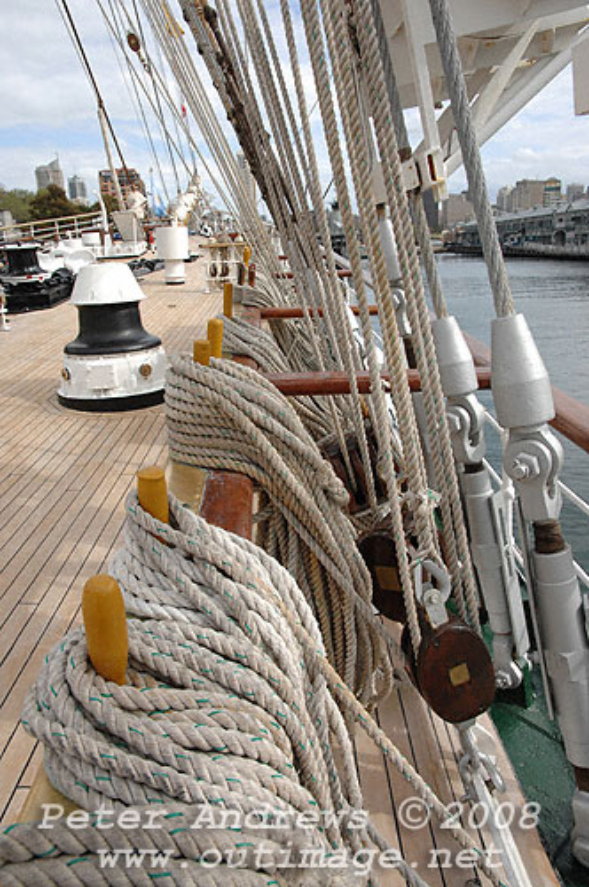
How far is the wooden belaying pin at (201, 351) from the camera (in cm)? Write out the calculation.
Edges: (202, 339), (202, 365)
Actual size ≈ 5.3 cm
Apparent size = 365 − 339 = 26 px
Focal length ≈ 660 px
Depth = focal length × actual size / apparent size = 660 × 5.3 / 26 = 134.5 cm
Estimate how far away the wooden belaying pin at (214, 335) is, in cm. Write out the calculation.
Edges: (214, 317), (214, 357)
Actual size ≈ 8.9 cm
Apparent size = 357 − 317 = 40 px
Depth = focal length × actual size / apparent size = 660 × 8.9 / 40 = 146.8 cm
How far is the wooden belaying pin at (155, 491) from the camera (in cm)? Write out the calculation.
Edges: (154, 465), (159, 521)
Actual size ≈ 7.4 cm
Apparent size = √((159 − 154)² + (521 − 465)²) = 56 px
Depth = focal length × actual size / apparent size = 660 × 7.4 / 56 = 87.2 cm
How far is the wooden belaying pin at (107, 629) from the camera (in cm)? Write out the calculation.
Edges: (99, 573), (113, 683)
Actual size ≈ 10.8 cm
Apparent size = √((113 − 99)² + (683 − 573)²) = 111 px
Depth = focal length × actual size / apparent size = 660 × 10.8 / 111 = 64.2 cm
